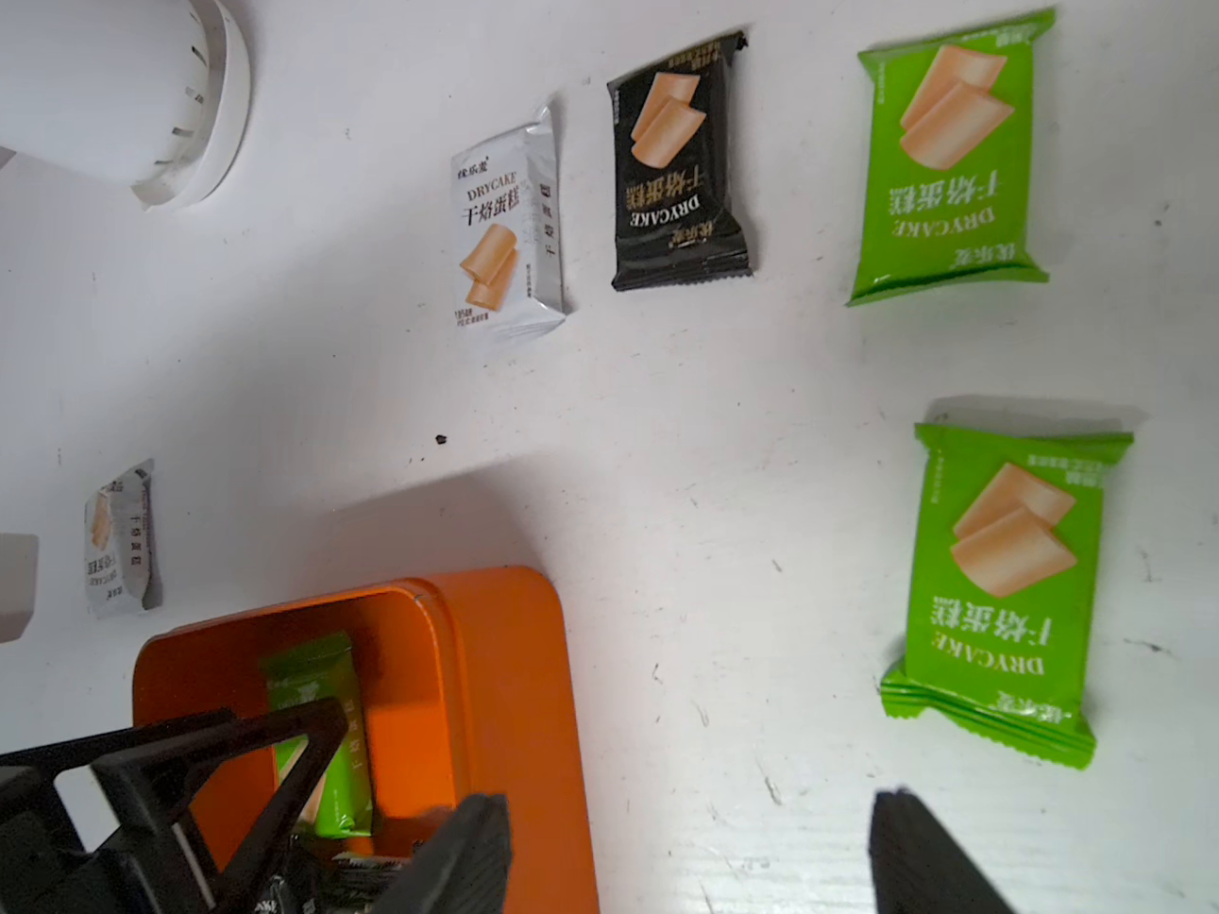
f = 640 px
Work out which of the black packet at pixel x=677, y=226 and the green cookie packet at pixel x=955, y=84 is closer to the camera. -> The green cookie packet.
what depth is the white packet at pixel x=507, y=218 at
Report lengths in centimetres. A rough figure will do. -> ~25 centimetres.
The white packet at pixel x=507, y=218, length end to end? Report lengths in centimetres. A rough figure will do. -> ~8 centimetres.
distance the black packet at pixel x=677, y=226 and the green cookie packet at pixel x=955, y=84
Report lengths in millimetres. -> ~91 millimetres.
